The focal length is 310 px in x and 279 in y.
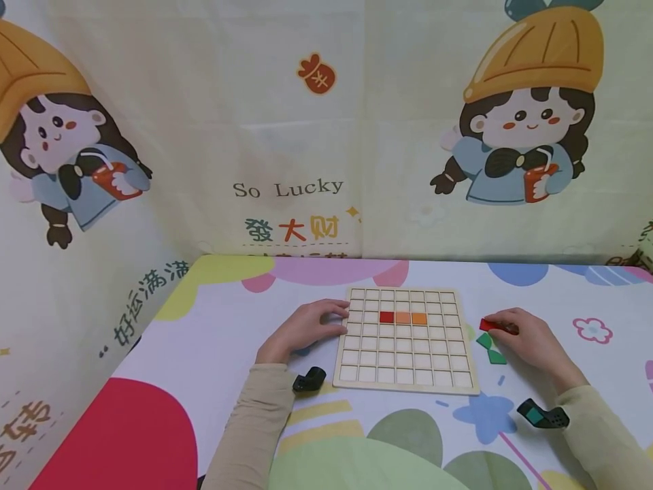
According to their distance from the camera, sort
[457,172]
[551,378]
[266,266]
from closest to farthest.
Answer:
[551,378] < [457,172] < [266,266]

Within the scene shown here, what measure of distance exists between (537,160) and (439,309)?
35.3cm

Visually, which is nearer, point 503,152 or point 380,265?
point 503,152

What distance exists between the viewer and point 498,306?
558 mm

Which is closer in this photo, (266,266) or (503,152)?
(503,152)

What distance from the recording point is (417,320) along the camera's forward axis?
21.92 inches

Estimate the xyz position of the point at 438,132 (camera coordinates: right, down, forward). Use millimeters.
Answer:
(196, -220, 530)

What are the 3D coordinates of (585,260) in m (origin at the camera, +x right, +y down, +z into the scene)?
(0.593, 0.040, 0.654)

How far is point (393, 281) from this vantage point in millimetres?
640

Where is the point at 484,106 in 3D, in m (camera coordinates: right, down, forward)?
(0.263, -0.256, 0.496)

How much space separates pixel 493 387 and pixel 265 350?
34.9 cm

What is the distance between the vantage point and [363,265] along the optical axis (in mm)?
697

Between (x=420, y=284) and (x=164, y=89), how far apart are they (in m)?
0.580

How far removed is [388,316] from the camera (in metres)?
0.573

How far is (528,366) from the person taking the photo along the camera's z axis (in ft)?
1.437

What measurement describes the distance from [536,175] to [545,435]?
47.1 cm

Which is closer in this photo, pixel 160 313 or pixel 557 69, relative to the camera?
pixel 557 69

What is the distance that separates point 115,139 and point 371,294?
0.576m

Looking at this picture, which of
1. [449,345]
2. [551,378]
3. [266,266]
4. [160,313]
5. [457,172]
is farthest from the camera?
[266,266]

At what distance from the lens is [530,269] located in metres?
0.621

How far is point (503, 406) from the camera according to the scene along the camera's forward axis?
1.404ft

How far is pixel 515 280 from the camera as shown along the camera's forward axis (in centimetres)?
59.9

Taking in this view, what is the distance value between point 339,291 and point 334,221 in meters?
0.165
